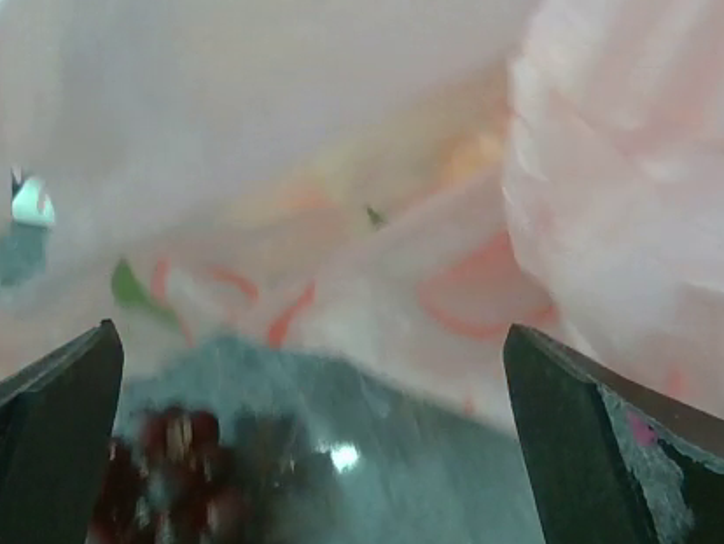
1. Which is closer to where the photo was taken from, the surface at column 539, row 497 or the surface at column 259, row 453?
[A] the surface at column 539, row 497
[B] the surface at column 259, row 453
A
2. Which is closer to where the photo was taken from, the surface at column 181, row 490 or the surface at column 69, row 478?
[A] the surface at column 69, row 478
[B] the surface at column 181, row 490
A
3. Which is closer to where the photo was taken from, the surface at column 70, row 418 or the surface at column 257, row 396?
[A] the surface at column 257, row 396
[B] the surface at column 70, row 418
B
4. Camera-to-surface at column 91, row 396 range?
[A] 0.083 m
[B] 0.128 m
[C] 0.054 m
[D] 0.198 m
B
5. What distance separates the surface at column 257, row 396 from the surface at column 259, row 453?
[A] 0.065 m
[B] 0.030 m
B
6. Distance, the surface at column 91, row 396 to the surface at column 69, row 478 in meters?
0.017 m
